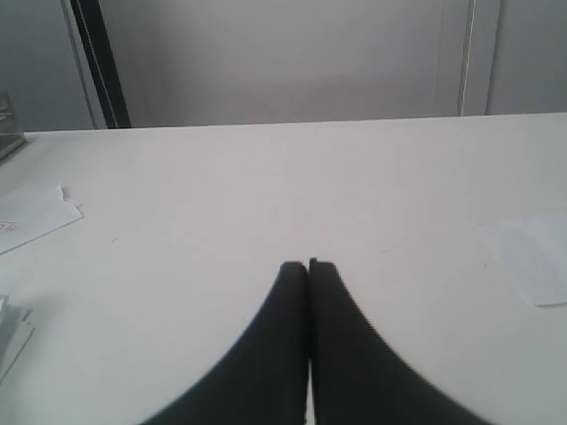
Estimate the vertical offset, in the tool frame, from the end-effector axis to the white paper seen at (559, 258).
Go 15.7 centimetres down.

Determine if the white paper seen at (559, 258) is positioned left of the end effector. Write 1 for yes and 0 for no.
0

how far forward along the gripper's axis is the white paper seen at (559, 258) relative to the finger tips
Around 28.0 centimetres forward.

